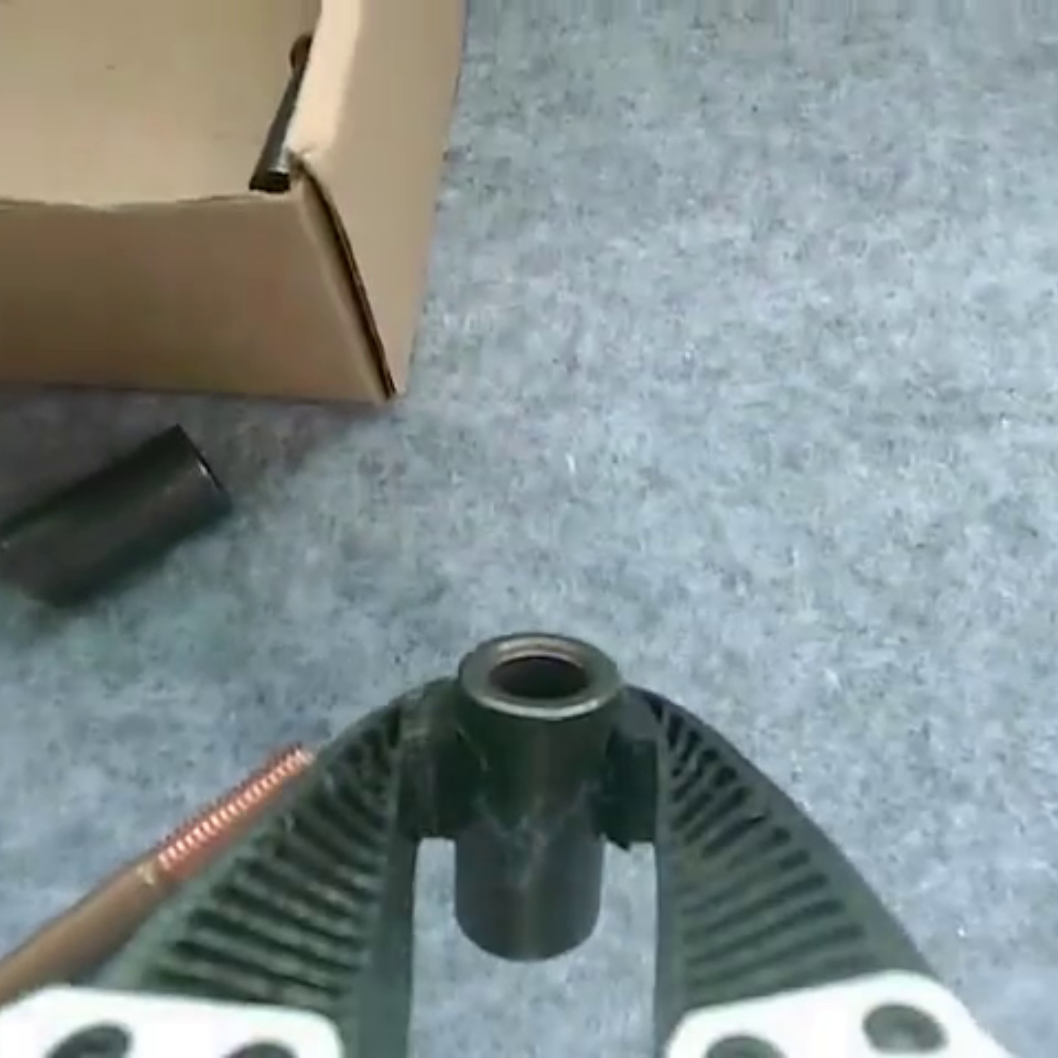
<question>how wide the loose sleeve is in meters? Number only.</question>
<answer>0.018</answer>
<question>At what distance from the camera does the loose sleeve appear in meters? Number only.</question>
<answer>0.171</answer>
